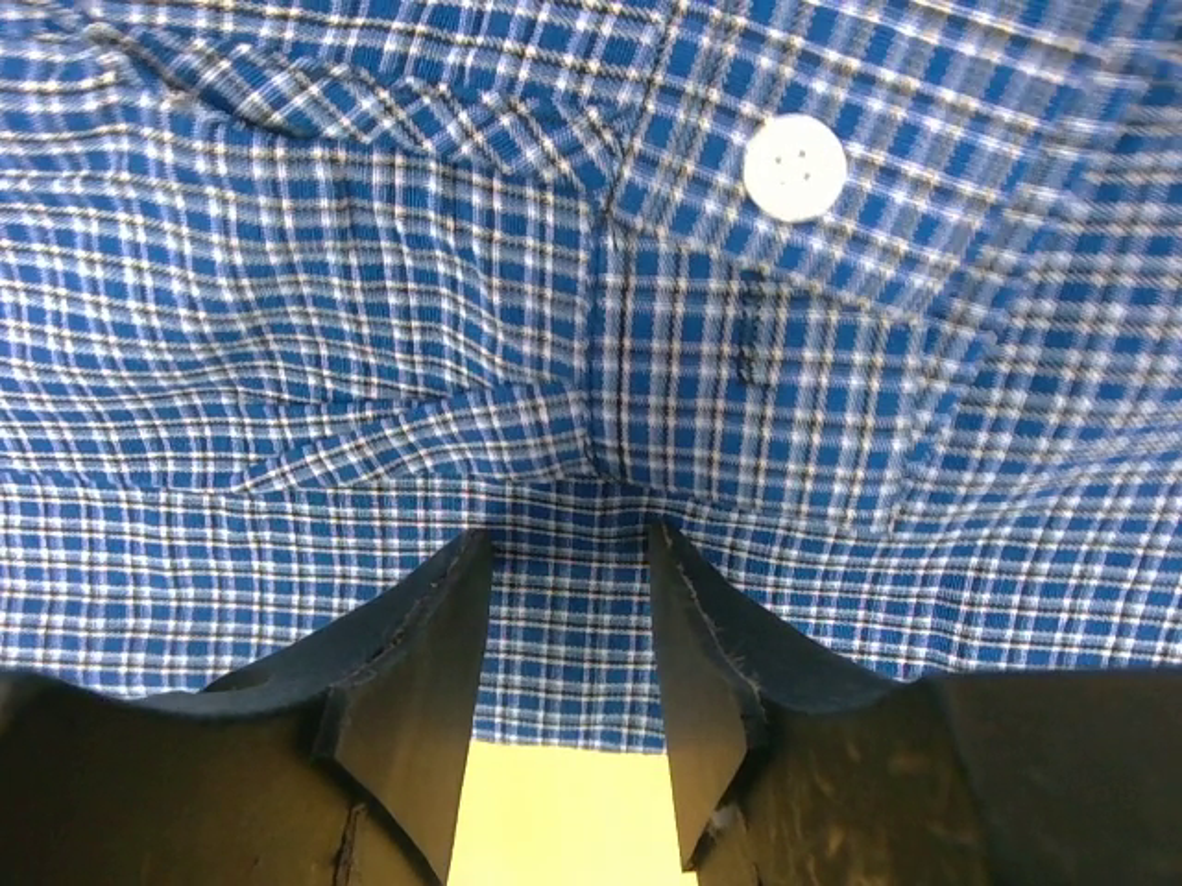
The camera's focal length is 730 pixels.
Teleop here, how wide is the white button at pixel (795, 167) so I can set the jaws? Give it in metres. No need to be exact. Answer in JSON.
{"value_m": 0.02}

